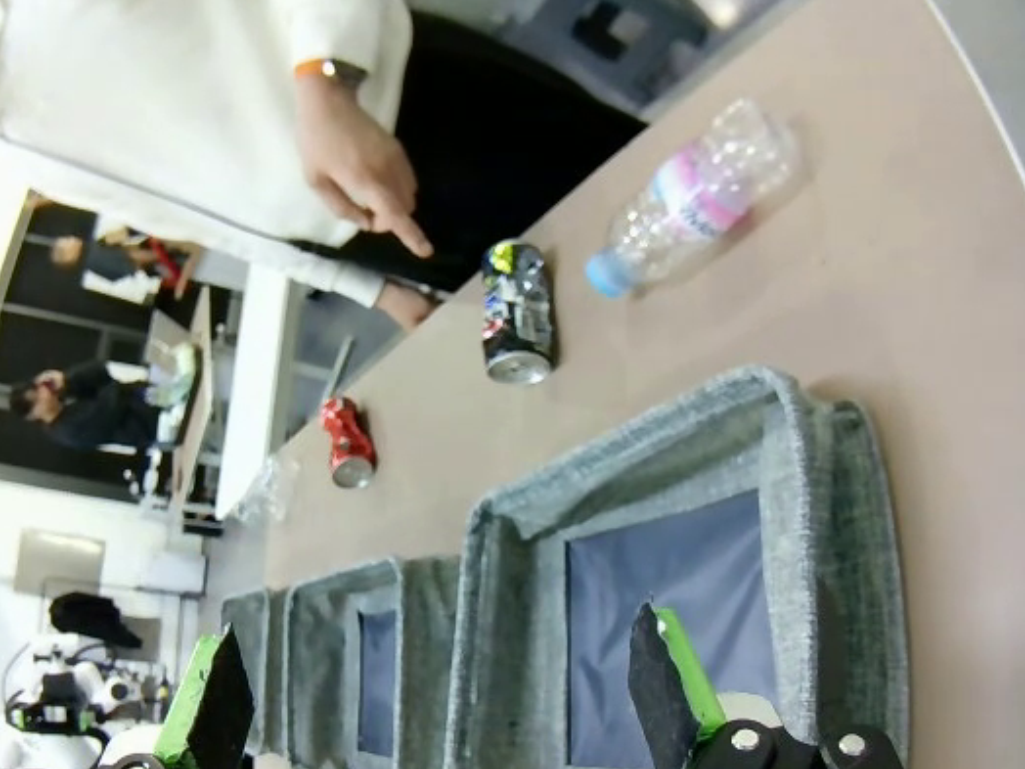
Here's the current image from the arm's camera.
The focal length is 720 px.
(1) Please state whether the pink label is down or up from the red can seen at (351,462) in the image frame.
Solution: up
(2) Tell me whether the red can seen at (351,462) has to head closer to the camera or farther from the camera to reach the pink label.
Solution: closer
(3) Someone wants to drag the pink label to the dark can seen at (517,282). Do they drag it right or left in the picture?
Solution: left
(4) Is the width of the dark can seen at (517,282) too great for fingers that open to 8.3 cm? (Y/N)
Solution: N
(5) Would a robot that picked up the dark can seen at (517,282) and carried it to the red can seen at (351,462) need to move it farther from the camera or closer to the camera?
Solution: farther
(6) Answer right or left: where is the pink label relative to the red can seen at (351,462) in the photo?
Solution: right
